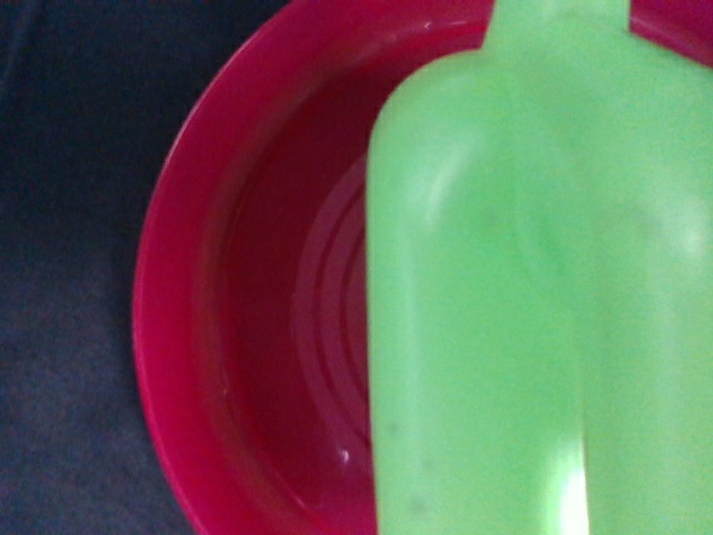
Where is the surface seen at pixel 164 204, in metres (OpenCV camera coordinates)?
(-0.046, -0.015, 0.163)

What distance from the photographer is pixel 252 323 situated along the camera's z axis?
0.577 ft

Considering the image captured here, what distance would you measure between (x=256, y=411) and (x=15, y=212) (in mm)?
83

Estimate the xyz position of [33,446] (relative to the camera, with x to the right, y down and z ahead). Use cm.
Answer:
(-8.6, 4.7, 18.2)

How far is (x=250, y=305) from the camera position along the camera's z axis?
176 millimetres

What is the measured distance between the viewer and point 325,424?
177mm

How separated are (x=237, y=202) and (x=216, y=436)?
0.196ft

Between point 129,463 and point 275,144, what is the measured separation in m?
0.09

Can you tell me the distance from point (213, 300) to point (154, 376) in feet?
0.08

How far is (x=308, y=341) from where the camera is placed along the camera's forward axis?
177 millimetres

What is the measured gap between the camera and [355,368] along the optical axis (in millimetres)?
177

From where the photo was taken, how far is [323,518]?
177 millimetres

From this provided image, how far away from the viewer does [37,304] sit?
0.595 feet

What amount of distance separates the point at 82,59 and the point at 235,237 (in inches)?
2.42

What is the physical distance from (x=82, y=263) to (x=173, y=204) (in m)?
0.04

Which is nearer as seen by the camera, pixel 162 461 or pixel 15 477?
pixel 162 461

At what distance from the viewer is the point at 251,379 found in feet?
0.58

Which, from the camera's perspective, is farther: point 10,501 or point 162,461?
point 10,501

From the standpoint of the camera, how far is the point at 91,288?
0.18m

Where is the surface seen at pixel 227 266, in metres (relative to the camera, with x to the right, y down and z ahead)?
(-0.034, 0.000, 0.175)
